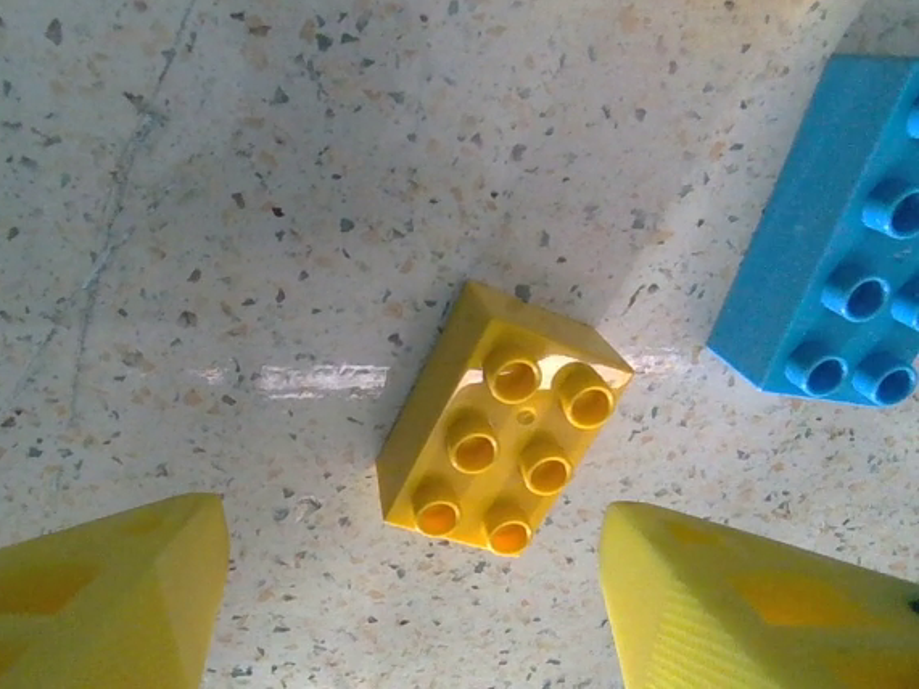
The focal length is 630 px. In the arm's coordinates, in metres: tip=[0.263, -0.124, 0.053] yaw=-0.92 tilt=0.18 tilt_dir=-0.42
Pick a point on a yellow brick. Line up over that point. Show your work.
Yellow brick: at (501, 424)
Going straight down, the gripper lands at: (380, 387)
Gap right in the image ≈ 0.022 m
Gap up in the image ≈ -0.001 m
Image right, in the arm's axes = (cos(yaw), sin(yaw)) = (cos(-0.92), sin(-0.92)) = (0.606, -0.796)
Image up, in the arm's axes = (-sin(yaw), cos(yaw)) = (0.796, 0.606)
Move = gap right × image right + gap up × image up = 0.022 × (0.606, -0.796) + (-0.001) × (0.796, 0.606) = (0.013, -0.018) m
Goal = tip + move = (0.263, -0.124) + (0.013, -0.018) = (0.276, -0.142) m
Distance to move = √(0.013² + (-0.018)²) = 0.022 m
Lined up before moving (within 0.02 m)? 0.022 ≥ 0.02, so no
